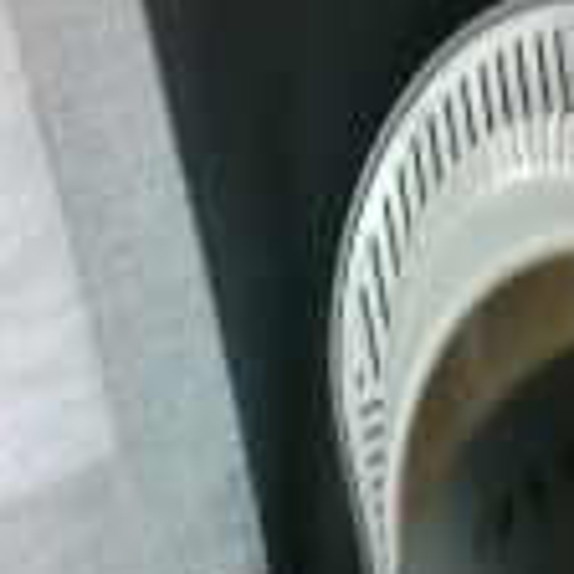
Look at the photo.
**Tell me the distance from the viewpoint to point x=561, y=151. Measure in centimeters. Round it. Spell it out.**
Thirty-five centimetres

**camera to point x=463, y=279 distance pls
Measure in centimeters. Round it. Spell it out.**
Thirty centimetres

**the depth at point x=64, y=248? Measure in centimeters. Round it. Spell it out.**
Forty-two centimetres

